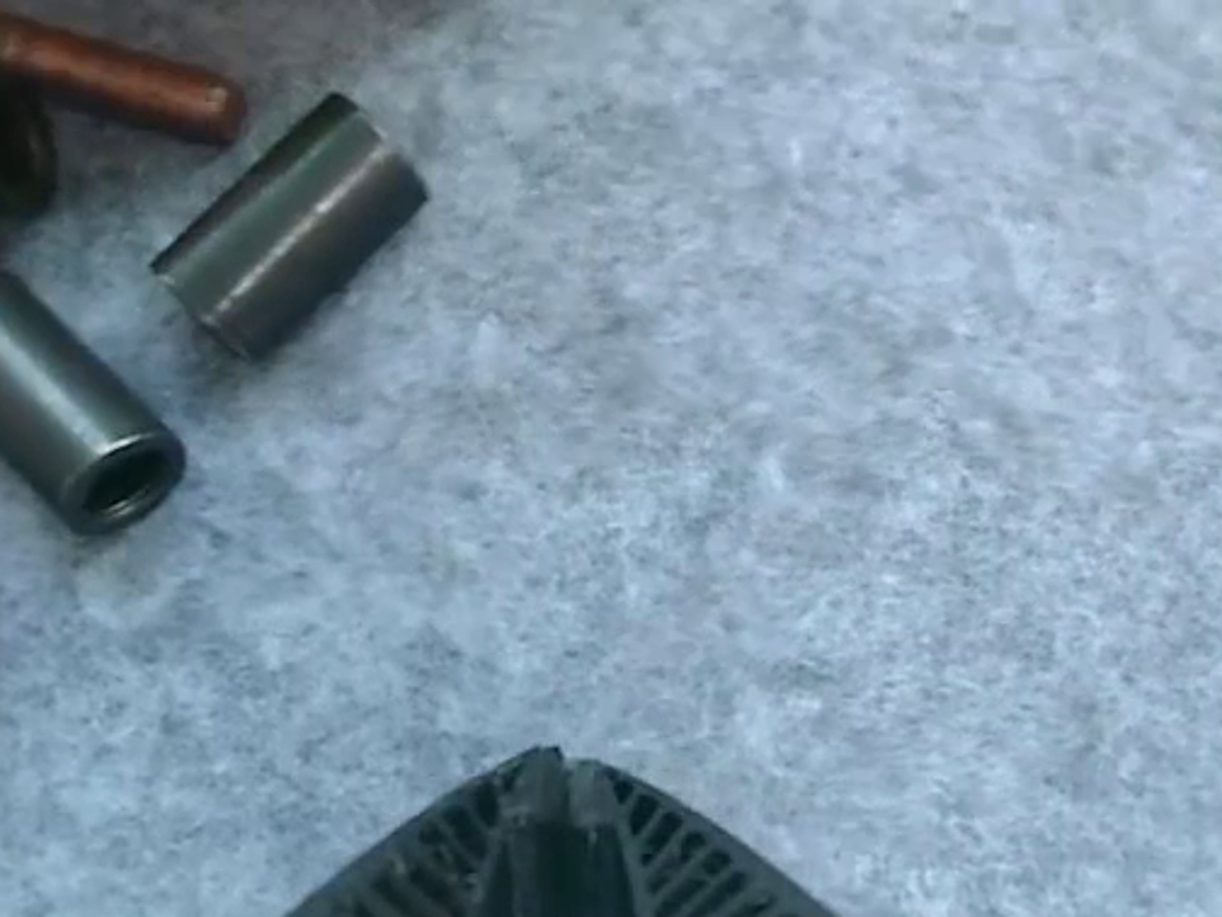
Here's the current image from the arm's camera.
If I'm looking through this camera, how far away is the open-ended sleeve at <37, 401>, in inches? 5.4in
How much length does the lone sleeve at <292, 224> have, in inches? 1.3in
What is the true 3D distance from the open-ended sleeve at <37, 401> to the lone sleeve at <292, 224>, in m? 0.039m
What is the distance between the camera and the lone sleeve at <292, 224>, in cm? 14.1cm
